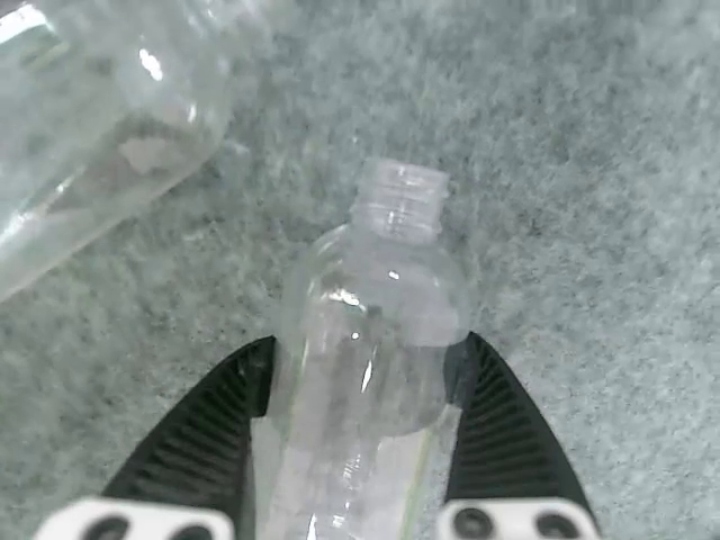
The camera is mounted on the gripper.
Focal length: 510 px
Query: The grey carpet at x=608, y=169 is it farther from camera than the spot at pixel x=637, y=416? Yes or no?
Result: no
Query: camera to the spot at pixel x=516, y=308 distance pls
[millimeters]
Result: 147 mm
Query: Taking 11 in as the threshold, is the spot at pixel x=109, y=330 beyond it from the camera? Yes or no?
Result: no
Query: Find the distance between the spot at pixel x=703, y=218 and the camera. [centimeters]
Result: 15.1 cm
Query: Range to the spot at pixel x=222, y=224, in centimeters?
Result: 12.2 cm
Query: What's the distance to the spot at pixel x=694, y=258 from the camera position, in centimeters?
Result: 15.5 cm
